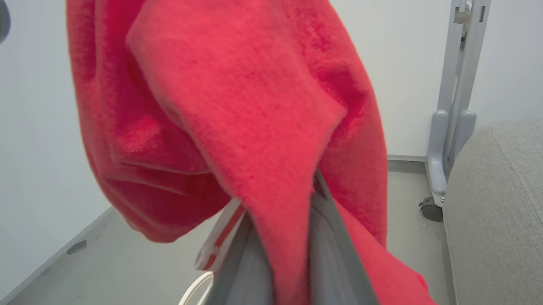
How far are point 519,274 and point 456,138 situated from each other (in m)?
0.55

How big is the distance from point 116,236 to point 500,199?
976 millimetres

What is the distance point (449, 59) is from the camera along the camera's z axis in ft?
2.04

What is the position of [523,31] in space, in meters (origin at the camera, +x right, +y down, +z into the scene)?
(0.576, -0.276, 0.534)

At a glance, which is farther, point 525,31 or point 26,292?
point 26,292

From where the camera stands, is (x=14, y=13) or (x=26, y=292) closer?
(x=14, y=13)

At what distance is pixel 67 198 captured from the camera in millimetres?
725

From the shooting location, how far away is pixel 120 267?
0.74m

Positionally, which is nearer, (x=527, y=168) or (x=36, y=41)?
(x=527, y=168)

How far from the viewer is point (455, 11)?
0.57 metres

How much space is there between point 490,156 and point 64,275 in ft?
3.46

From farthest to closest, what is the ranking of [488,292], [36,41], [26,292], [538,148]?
[26,292]
[36,41]
[538,148]
[488,292]

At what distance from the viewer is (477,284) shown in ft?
1.08

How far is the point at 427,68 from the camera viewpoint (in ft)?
2.14

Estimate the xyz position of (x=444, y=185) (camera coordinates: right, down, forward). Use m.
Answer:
(0.458, 0.089, 0.668)

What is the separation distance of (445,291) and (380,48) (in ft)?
1.93

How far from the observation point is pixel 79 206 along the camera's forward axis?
2.471 ft

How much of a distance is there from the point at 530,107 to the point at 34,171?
1.26 m

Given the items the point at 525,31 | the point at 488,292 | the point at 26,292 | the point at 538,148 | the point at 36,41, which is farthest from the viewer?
the point at 26,292

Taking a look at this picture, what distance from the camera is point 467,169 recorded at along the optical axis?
432 mm

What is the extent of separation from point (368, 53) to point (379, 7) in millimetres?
117

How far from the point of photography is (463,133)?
68.9 cm

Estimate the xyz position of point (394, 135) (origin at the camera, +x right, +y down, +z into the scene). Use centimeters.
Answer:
(37.8, -5.1, 78.4)
